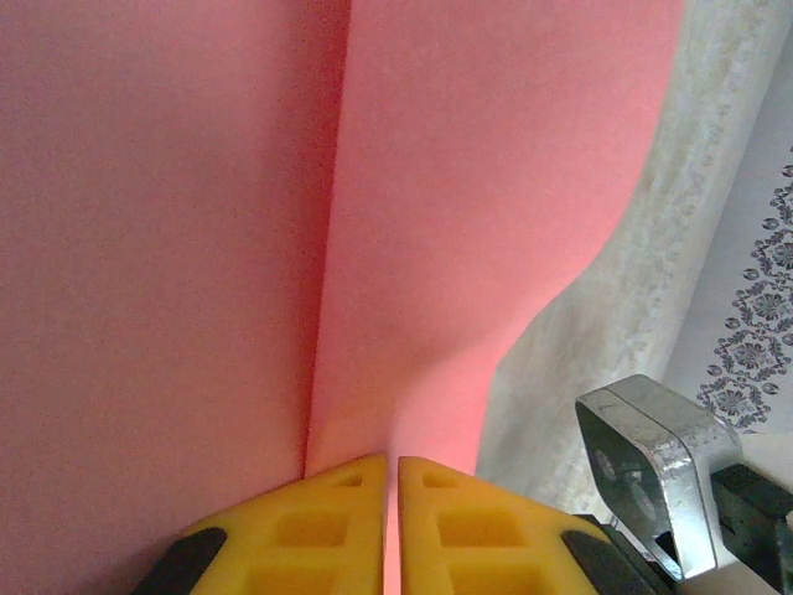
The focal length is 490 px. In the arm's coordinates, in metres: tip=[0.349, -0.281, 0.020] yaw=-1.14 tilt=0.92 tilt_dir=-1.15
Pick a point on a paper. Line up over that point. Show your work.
Paper: pixel (497, 186)
Spot straight below the gripper: (368, 465)
Offset right in the picture ~ 0.042 m
Offset up in the picture ~ 0.048 m
Picture right, in the arm's axes = (cos(yaw), sin(yaw)) = (cos(-1.14), sin(-1.14)) = (0.418, -0.909)
Picture up, in the arm's axes = (-sin(yaw), cos(yaw)) = (0.909, 0.418)
Move = offset right * picture right + offset up * picture up = 0.042 * (0.418, -0.909) + 0.048 * (0.909, 0.418) = (0.061, -0.018) m
Goal = tip + move = (0.349, -0.281) + (0.061, -0.018) = (0.410, -0.299) m
Length of the move = sqrt(0.061**2 + (-0.018)**2) = 0.064 m
Lined up before moving (within 0.02 m)? 0.064 >= 0.02, so no
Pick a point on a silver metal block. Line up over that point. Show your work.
Silver metal block: pixel (651, 465)
Spot straight below the gripper: (368, 465)
Offset right in the picture ~ 0.054 m
Offset up in the picture ~ -0.016 m
Picture right, in the arm's axes = (cos(yaw), sin(yaw)) = (cos(-1.14), sin(-1.14)) = (0.418, -0.909)
Picture up, in the arm's axes = (-sin(yaw), cos(yaw)) = (0.909, 0.418)
Move = offset right * picture right + offset up * picture up = 0.054 * (0.418, -0.909) + (-0.016) * (0.909, 0.418) = (0.008, -0.056) m
Goal = tip + move = (0.349, -0.281) + (0.008, -0.056) = (0.357, -0.337) m
Length of the move = sqrt(0.008**2 + (-0.056)**2) = 0.057 m
Lined up before moving (within 0.02 m)? 0.057 >= 0.02, so no
